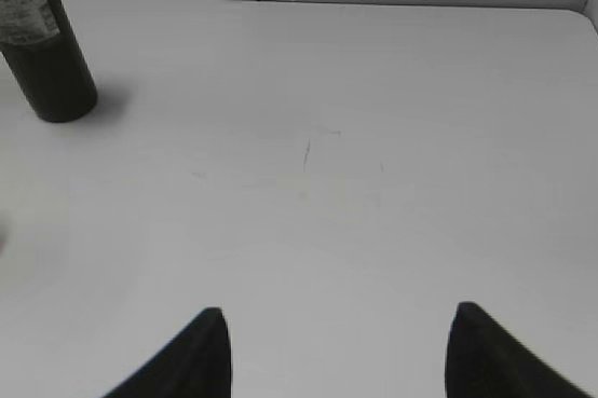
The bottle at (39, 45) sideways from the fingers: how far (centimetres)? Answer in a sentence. Compared with the fingertips, the bottle at (39, 45) sits off to the side by 23.6 centimetres left.
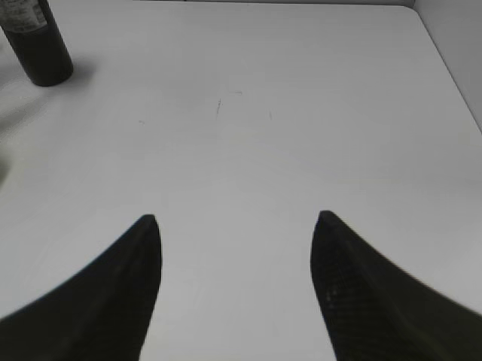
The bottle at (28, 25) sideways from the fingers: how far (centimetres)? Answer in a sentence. Compared with the fingertips, the bottle at (28, 25) sits off to the side by 23.1 centimetres left.
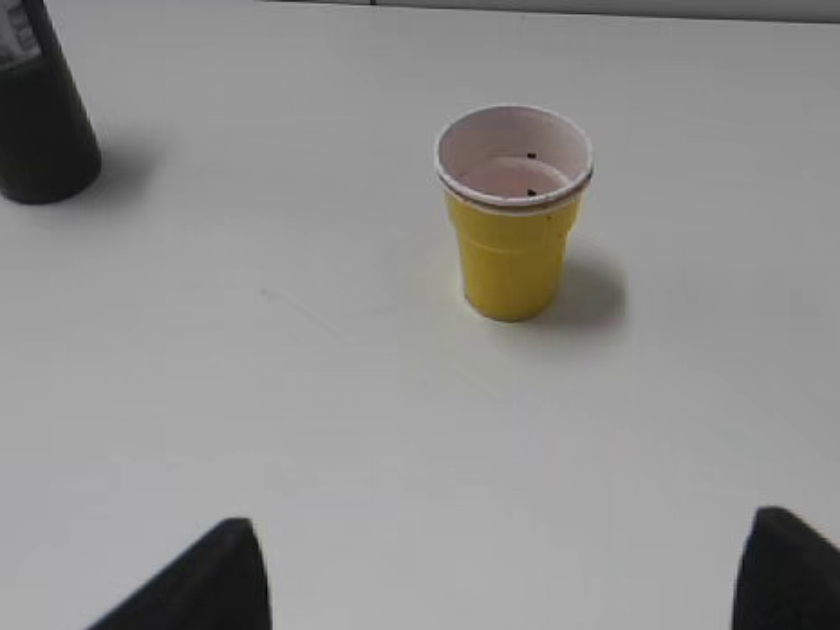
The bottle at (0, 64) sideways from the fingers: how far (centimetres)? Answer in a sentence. Compared with the fingertips, the bottle at (0, 64) sits off to the side by 23.2 centimetres left.
